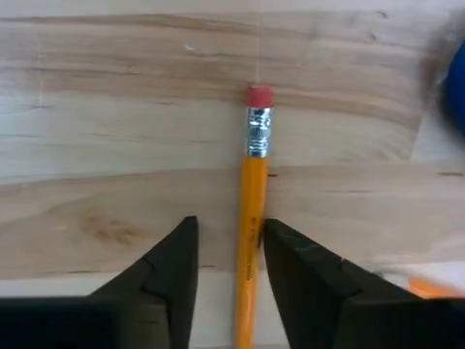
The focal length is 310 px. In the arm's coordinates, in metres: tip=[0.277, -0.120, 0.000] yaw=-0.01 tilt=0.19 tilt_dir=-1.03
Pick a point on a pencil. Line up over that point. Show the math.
Pencil: pixel (254, 174)
Where the gripper would land: (233, 233)
Offset right in the image ≈ 0.004 m
Offset up in the image ≈ 0.026 m
Image right, in the arm's axes = (cos(yaw), sin(yaw)) = (cos(-0.01), sin(-0.01)) = (1.000, -0.010)
Image up, in the arm's axes = (-sin(yaw), cos(yaw)) = (0.010, 1.000)
Move = offset right × image right + offset up × image up = 0.004 × (1.000, -0.010) + 0.026 × (0.010, 1.000) = (0.004, 0.026) m
Goal = tip + move = (0.277, -0.120) + (0.004, 0.026) = (0.281, -0.094) m
Length of the move = √(0.004² + 0.026²) = 0.026 m
Lined up to begin with (within 0.02 m)? 0.026 ≥ 0.02, so no
